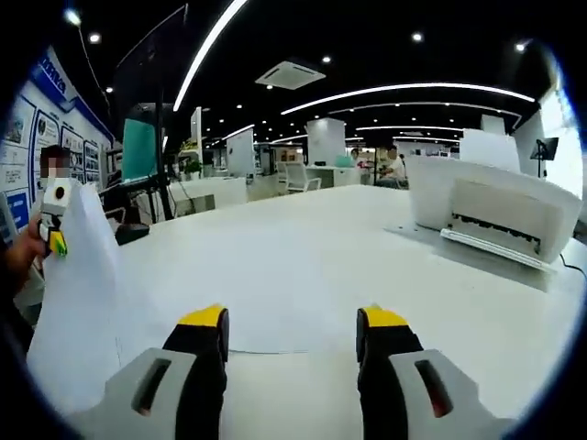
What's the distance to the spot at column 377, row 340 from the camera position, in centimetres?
6.7
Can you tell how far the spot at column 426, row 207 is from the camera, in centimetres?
31.3
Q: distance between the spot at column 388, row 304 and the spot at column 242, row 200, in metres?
2.001
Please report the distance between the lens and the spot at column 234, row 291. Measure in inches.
7.7
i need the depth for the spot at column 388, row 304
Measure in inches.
6.2
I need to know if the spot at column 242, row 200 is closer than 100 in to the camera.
Yes.
